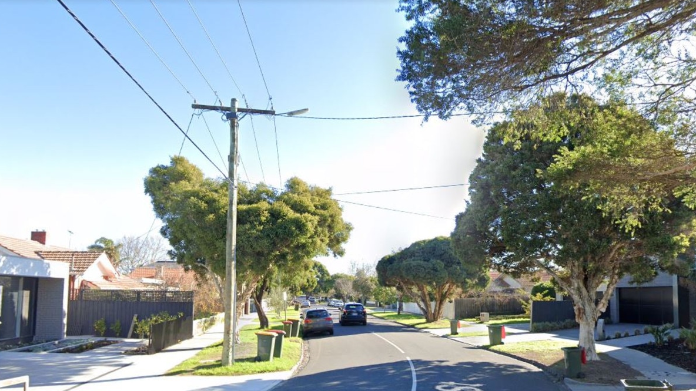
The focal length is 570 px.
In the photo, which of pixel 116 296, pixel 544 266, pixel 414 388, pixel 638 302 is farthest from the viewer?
pixel 638 302

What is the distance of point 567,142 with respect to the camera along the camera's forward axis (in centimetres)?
1637

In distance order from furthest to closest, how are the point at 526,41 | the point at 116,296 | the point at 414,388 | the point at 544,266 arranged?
the point at 116,296 > the point at 544,266 > the point at 414,388 > the point at 526,41

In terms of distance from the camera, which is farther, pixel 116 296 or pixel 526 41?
pixel 116 296

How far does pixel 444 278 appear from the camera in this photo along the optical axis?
122 ft

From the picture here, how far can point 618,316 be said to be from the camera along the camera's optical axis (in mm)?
33184

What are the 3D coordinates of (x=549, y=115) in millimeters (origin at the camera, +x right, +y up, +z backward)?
(4159, 1645, -11661)

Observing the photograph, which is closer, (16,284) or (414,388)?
(414,388)

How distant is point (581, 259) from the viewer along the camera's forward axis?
1557 cm

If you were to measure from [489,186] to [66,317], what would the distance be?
1804 cm

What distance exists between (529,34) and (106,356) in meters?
15.7

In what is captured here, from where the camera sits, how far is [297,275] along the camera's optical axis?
89.6 feet

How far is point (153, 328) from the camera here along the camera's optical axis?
18569mm

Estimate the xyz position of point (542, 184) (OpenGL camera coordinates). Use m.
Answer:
(5.51, 0.31, -16.00)

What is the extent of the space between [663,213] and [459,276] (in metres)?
23.1

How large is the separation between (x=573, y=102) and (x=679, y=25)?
242 centimetres

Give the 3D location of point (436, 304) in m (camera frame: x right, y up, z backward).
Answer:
(6.34, -7.82, -40.46)

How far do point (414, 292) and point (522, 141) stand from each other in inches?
1115

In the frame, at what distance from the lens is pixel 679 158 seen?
11.1 metres

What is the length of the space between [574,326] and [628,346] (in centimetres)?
1103

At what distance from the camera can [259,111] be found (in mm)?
16386

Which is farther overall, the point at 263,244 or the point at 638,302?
the point at 638,302

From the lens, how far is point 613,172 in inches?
448
